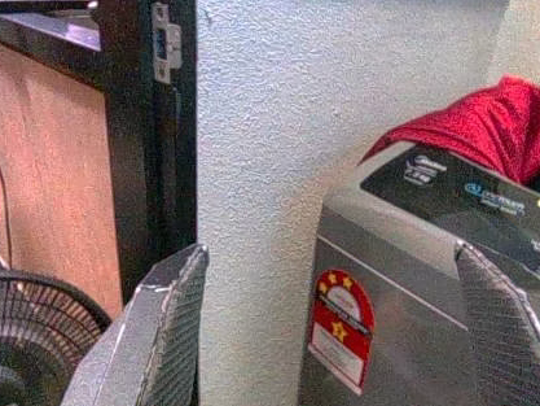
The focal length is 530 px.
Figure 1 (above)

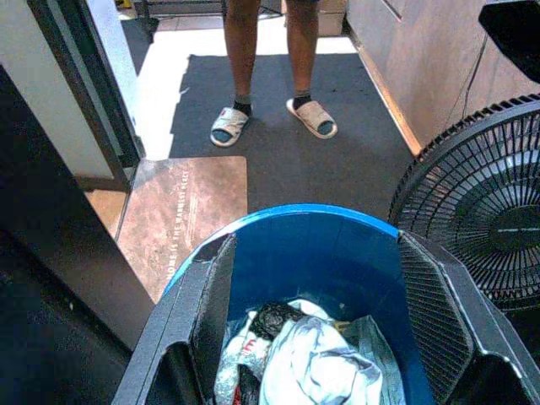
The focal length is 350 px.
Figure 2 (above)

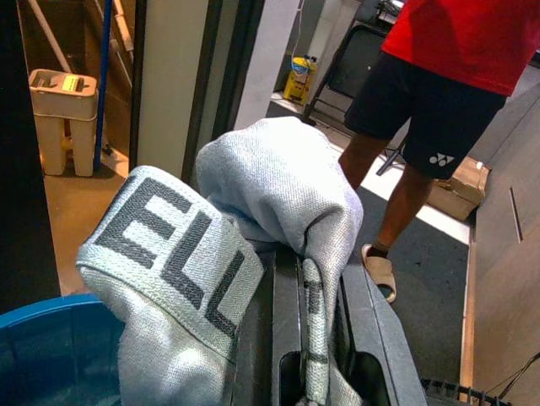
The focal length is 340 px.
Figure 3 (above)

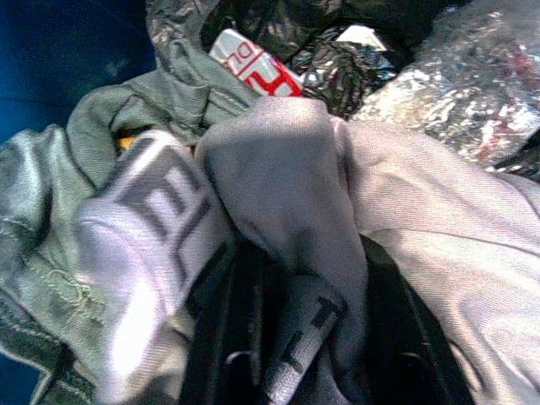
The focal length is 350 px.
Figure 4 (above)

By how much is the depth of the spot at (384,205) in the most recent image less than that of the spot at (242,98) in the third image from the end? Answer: 115.8 centimetres.
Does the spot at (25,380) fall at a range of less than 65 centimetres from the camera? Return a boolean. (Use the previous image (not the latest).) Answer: True
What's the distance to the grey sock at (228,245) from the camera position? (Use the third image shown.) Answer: About 8.8 centimetres.
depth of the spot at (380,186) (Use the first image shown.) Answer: About 47.3 centimetres.
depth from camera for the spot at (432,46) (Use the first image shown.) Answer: About 70.2 centimetres.
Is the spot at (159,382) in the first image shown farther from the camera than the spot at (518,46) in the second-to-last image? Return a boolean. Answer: False
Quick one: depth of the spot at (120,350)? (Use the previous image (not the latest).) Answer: About 7.5 centimetres.
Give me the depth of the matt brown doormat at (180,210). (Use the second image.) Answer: About 105.0 centimetres.
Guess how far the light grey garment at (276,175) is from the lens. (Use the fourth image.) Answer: About 9.5 centimetres.
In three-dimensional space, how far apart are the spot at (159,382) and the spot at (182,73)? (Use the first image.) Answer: About 41.2 centimetres.
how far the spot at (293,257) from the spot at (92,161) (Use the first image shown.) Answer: About 33.3 centimetres.
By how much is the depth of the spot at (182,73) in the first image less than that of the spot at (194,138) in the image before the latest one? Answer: 54.3 centimetres.
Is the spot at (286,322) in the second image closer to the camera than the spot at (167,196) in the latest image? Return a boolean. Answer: False
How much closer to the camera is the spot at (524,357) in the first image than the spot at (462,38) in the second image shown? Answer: 86.6 centimetres.
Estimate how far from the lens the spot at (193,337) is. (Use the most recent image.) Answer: About 7.5 centimetres.
